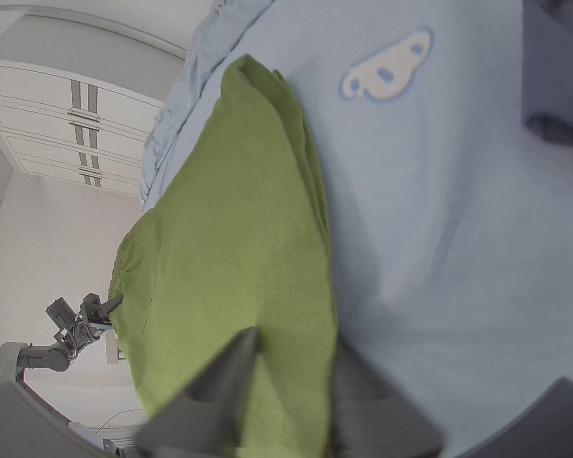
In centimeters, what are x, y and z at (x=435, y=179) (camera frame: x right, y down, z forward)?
(4.8, -1.6, 5.4)

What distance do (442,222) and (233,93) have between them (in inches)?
4.54

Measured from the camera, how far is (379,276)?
2.50 inches

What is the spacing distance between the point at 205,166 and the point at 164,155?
0.625 metres

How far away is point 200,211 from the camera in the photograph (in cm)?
14.5

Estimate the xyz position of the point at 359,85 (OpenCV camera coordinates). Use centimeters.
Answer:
(3.5, -6.9, 8.0)

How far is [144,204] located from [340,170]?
127.0 centimetres

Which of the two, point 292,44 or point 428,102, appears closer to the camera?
point 428,102

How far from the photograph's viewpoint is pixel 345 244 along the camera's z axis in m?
0.075

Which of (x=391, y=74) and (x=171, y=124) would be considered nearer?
(x=391, y=74)

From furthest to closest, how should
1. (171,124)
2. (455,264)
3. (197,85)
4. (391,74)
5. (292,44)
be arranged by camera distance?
(171,124) → (197,85) → (292,44) → (391,74) → (455,264)

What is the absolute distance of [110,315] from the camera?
1.078ft

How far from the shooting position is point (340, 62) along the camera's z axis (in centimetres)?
9.1

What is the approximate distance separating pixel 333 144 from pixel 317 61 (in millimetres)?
72

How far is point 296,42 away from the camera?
129 mm

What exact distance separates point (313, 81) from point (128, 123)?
4.994ft

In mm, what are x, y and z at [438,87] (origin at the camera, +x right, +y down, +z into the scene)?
(57, -52, 53)

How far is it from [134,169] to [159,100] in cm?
91.8

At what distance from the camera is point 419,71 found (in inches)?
2.31

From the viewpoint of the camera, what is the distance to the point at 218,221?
125 millimetres

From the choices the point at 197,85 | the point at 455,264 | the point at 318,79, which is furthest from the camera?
the point at 197,85

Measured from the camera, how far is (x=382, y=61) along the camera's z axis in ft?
0.234

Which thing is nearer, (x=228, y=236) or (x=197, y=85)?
(x=228, y=236)
